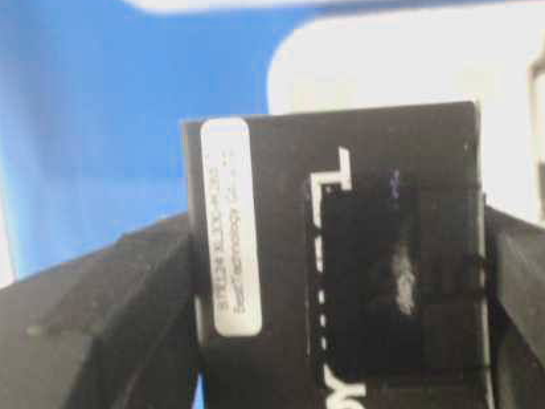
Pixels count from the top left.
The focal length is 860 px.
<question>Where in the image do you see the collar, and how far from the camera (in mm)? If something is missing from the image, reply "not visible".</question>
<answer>not visible</answer>
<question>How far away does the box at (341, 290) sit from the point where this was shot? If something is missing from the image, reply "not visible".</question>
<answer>~132 millimeters</answer>
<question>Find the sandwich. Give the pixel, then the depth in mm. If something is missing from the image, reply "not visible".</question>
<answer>not visible</answer>
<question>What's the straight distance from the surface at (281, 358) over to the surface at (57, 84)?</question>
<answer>~377 millimeters</answer>
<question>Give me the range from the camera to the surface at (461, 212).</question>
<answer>~130 millimeters</answer>
